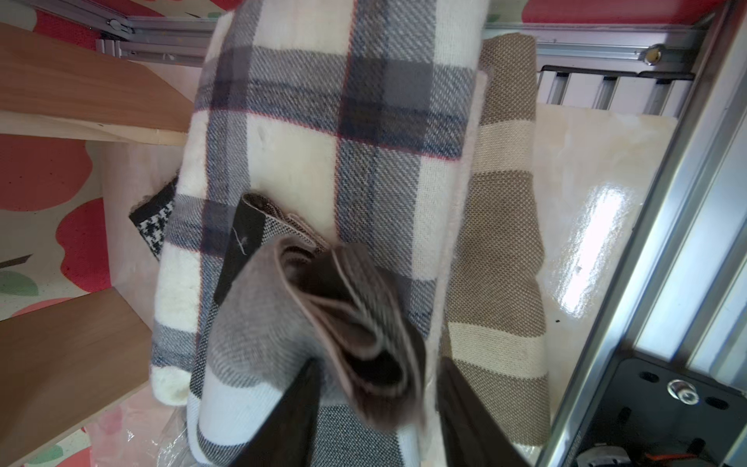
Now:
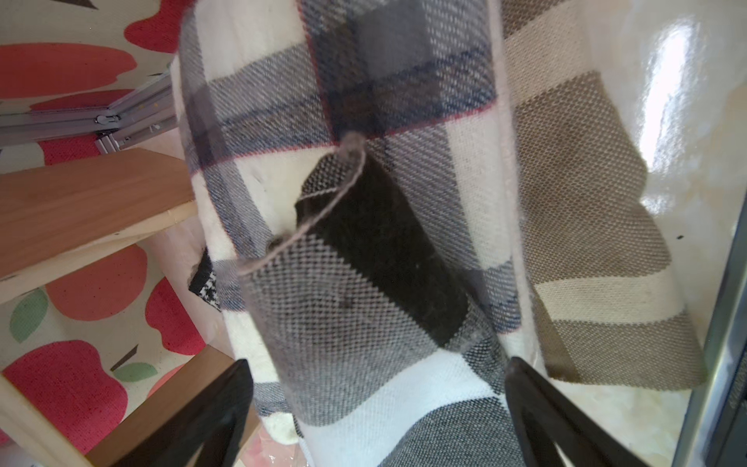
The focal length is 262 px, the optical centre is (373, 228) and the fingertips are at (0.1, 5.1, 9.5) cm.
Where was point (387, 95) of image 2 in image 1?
[389, 119]
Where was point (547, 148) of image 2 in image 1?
[486, 213]
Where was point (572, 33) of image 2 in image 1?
[522, 141]
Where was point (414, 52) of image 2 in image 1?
[417, 100]
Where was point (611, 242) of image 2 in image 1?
[509, 301]
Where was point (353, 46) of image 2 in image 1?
[378, 76]
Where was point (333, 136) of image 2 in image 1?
[339, 130]
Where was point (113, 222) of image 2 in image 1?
[100, 114]
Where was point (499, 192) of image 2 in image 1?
[442, 223]
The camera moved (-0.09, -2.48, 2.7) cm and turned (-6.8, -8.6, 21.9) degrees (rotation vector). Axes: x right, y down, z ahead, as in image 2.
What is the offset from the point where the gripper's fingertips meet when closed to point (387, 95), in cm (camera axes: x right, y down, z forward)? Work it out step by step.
Match in image 1: (389, 119)
Lens distortion: small
With the camera's turn undone = (389, 119) rotated by (6.8, 8.6, -21.9) degrees = (379, 74)
Disparity in y = 74 - 95 = -21 px
Pixels from centre = 74 - 228 = -154 px
Depth = (focal length · move down - pixels from centre · move ahead) / disparity = (262 · (-2.48) - (-154) · 2.7) / (-21) = (-649.76 - (-415.8)) / (-21) = -233.96 / (-21) = 11.1 cm
Right of the camera ≈ 0.6 cm
Down from the camera ≈ -5.3 cm
Offset = (right, down, depth) - fingertips = (0.6, -5.3, 11.1) - (0.1, 5.1, 9.5) = (0.5, -10.4, 1.6) cm
Would closing now pinch that exact spot? no
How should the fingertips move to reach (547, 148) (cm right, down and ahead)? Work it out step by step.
Match in image 1: (486, 213)
Lens distortion: small
With the camera's turn undone = (486, 213) rotated by (6.8, 8.6, -21.9) degrees = (517, 126)
Disparity in x = 517 - 547 = -30 px
Pixels from centre = 517 - 373 = 144 px
Depth = (focal length · move right - pixels from centre · move ahead) / disparity = (262 · (-0.09) - 144 · 2.7) / (-30) = (-23.58 - 388.8) / (-30) = -412.38 / (-30) = 13.7 cm
Right of the camera ≈ 9.1 cm
Down from the camera ≈ -3.9 cm
Offset = (right, down, depth) - fingertips = (9.1, -3.9, 13.7) - (0.1, 5.1, 9.5) = (9.0, -9.0, 4.2) cm
Would closing now pinch that exact spot? no
